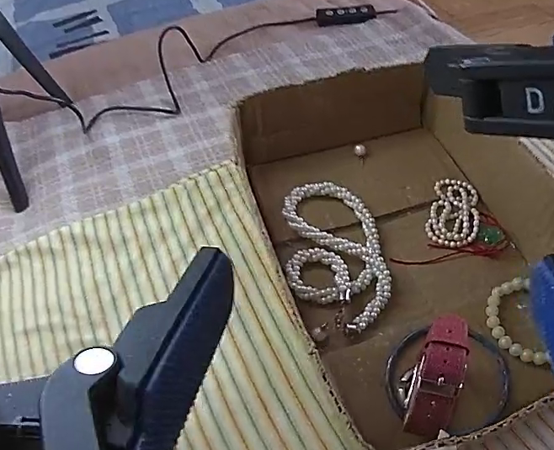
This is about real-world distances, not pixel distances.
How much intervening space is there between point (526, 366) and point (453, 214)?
0.124 m

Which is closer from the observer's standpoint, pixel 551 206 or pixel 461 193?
pixel 551 206

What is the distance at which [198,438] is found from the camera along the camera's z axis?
265 millimetres

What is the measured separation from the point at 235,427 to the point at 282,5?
481 millimetres

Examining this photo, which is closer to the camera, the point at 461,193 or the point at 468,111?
the point at 468,111

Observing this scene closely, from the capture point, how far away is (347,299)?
0.988 feet

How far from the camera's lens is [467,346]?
0.224 m

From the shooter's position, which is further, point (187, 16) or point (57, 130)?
point (187, 16)

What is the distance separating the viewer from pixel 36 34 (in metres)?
0.606

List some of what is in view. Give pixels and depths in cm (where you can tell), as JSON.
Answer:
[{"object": "open cardboard box", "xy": [330, 108], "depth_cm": 37.5}, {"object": "cream bead bracelet", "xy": [507, 318]}, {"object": "lone pearl earring", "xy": [320, 334]}, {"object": "dark bangle", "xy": [498, 389]}, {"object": "red watch strap", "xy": [439, 373], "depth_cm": 21.8}, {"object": "long pearl necklace", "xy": [334, 259]}]

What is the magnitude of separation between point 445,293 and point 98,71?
401mm

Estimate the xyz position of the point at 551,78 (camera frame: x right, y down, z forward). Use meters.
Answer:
(0.060, -0.031, 0.099)

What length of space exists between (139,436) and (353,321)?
0.230 m

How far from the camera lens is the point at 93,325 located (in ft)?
1.028

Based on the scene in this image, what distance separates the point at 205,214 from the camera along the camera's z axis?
0.367 metres

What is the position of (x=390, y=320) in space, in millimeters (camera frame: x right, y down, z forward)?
(65, 58, 300)

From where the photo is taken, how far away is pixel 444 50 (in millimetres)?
170

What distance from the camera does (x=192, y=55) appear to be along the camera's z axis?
512 mm
